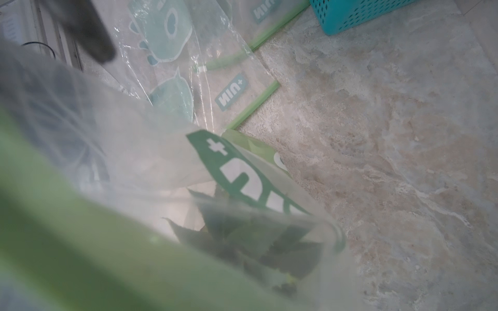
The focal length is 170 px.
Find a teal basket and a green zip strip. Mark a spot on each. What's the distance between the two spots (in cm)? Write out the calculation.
Teal basket: pixel (339, 14), depth ≈ 27.1 cm
Green zip strip: pixel (249, 109), depth ≈ 32.4 cm
Difference across the image ≈ 18.4 cm
Depth difference = 32.4 − 27.1 = 5.3 cm
Straight-line distance = √(difference across the image² + depth difference²) = √(18.4² + 5.3²) = 19.1 cm
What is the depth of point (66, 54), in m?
0.370
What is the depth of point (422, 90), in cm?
31.0
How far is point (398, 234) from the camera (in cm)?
28.4
